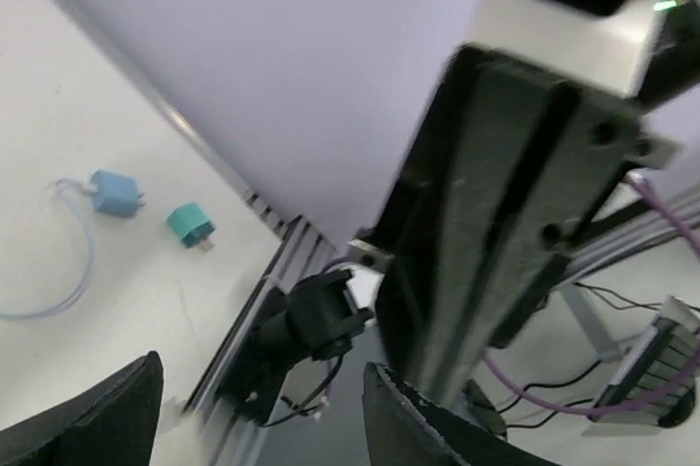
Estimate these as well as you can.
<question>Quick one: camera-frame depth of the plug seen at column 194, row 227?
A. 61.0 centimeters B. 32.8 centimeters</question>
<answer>A. 61.0 centimeters</answer>
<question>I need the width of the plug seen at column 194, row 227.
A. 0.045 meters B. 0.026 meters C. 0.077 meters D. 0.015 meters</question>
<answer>A. 0.045 meters</answer>
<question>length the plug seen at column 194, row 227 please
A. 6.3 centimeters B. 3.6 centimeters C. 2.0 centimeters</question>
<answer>A. 6.3 centimeters</answer>
